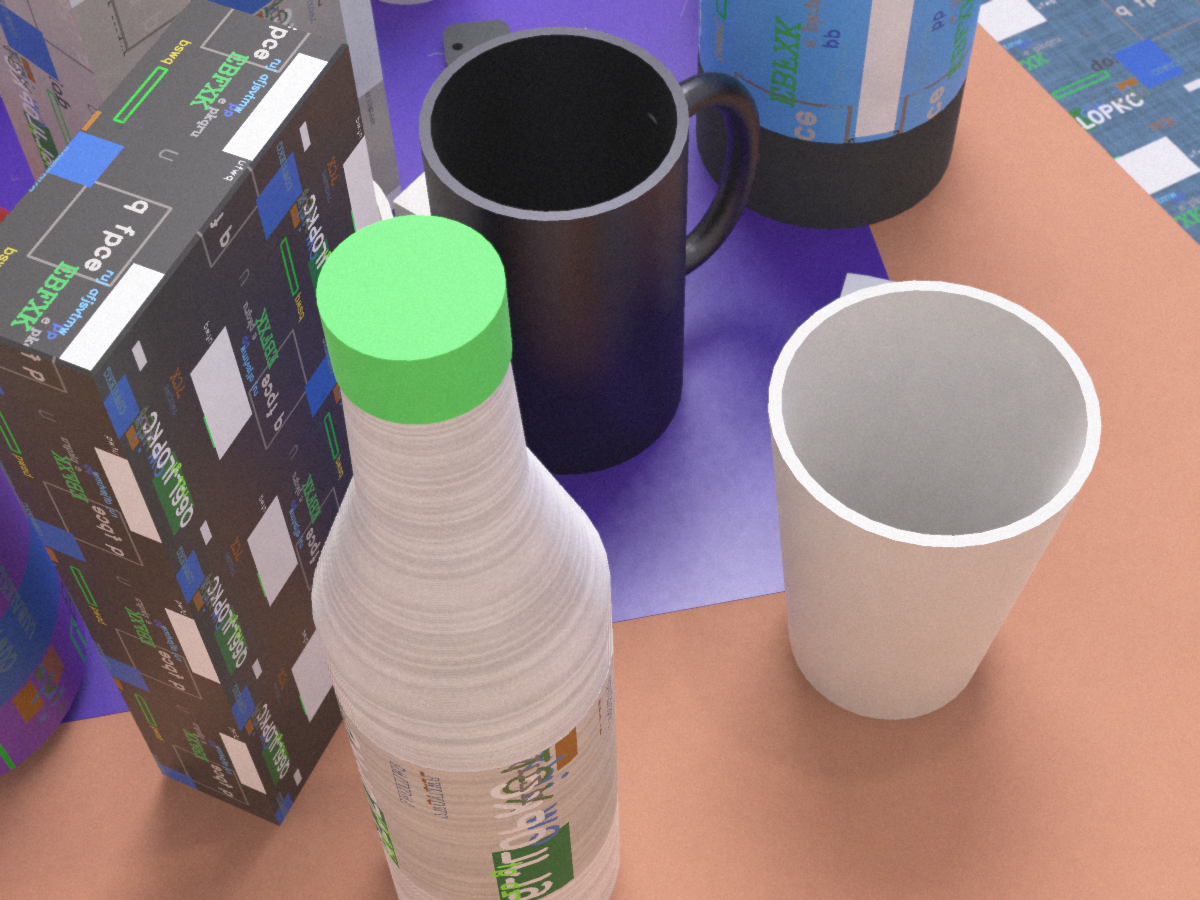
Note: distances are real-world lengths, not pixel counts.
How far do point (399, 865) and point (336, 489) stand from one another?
91mm

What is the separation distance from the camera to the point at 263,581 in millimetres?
418

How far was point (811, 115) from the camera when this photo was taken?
1.831 ft

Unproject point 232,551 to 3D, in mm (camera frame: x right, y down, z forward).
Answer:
(-80, 22, 398)

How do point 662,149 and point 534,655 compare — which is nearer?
point 534,655

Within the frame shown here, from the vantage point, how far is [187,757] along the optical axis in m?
0.470

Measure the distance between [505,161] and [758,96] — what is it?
0.291 ft

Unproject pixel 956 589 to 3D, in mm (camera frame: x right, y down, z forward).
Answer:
(83, 32, 422)

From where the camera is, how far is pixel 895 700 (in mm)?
484

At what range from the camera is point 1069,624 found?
1.682ft

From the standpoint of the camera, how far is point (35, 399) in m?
0.338

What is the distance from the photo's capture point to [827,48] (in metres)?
0.535

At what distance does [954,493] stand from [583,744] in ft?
0.517

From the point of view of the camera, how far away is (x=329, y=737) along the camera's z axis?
19.46 inches

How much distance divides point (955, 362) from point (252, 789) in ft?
0.690

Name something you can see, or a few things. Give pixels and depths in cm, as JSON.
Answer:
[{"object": "cup", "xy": [922, 457], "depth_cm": 48.9}, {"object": "box", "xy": [193, 388], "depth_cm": 35.6}]

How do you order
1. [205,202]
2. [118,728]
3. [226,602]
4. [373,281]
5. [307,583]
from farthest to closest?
[118,728] → [307,583] → [226,602] → [205,202] → [373,281]

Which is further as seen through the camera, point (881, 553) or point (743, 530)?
point (743, 530)
